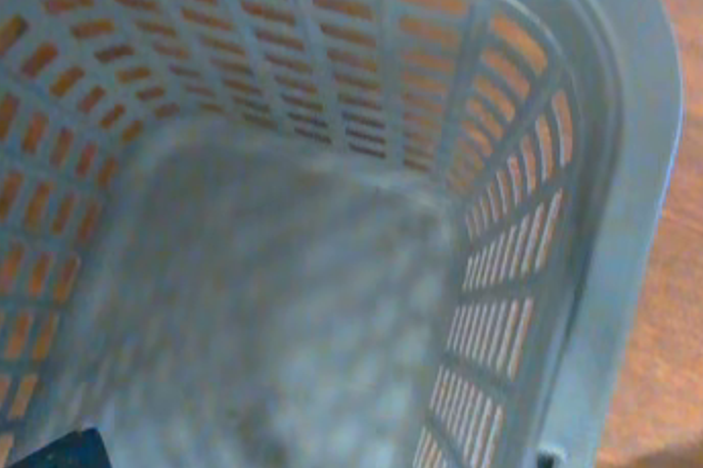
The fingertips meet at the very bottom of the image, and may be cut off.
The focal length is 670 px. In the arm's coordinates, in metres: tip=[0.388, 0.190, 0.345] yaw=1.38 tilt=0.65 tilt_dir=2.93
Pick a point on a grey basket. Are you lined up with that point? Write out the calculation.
Grey basket: at (233, 113)
Where the gripper would land if lowered straight down: (433, 382)
Gap right in the image ≈ -0.129 m
Gap up in the image ≈ 0.166 m
Image right, in the arm's axes = (cos(yaw), sin(yaw)) = (cos(1.38), sin(1.38)) = (0.190, 0.982)
Image up, in the arm's axes = (-sin(yaw), cos(yaw)) = (-0.982, 0.190)
Move = gap right * image right + gap up * image up = -0.129 * (0.190, 0.982) + 0.166 * (-0.982, 0.190) = (-0.188, -0.095) m
New position = tip + move = (0.388, 0.190) + (-0.188, -0.095) = (0.200, 0.095) m
Distance to move = sqrt((-0.188)^2 + (-0.095)^2) = 0.211 m
Lined up (within 0.02 m)? 0.211 >= 0.02, so no
